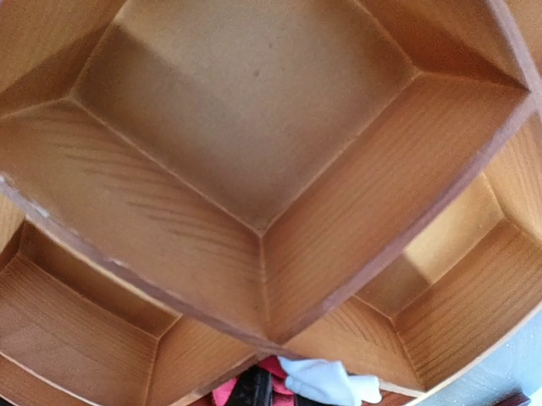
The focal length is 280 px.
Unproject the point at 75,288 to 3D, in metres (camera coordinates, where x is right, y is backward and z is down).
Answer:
(-0.096, -0.108, 0.036)

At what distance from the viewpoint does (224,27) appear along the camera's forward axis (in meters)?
0.07

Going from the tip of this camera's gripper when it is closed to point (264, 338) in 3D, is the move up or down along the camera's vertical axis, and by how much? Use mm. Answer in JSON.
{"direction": "up", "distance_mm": 22}

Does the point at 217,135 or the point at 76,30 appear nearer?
the point at 76,30

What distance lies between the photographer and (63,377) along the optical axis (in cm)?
7.7

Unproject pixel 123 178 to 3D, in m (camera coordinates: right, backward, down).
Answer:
(-0.042, -0.068, -0.009)

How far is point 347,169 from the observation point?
82 millimetres

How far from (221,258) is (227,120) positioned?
0.04 metres

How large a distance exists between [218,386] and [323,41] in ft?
0.35

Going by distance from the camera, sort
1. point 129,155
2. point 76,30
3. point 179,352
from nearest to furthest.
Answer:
point 76,30 < point 129,155 < point 179,352

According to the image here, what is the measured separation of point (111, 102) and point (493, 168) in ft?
0.45

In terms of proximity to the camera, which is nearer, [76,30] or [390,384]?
[76,30]

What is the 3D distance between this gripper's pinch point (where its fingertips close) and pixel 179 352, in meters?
0.04

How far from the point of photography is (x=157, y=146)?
0.08m

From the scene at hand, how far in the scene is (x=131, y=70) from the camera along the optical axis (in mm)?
71

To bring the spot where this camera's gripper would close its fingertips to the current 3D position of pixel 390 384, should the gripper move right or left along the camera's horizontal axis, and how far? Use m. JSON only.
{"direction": "right", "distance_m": 0.040}

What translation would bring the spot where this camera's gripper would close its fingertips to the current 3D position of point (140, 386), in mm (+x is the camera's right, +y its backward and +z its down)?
(-63, -7, 26)

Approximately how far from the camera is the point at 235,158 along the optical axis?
0.09 metres

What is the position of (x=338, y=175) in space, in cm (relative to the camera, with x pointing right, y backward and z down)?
(1.8, -8.4, -1.1)

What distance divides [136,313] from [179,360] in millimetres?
38

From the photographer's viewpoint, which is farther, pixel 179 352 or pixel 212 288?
pixel 179 352

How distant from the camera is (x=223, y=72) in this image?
7.5 cm

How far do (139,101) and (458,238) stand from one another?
13.8 cm

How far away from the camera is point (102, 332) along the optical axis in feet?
0.35

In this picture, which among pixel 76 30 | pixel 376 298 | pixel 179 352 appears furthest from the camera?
pixel 376 298

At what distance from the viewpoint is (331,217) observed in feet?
0.24

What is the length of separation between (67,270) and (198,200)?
7.8cm
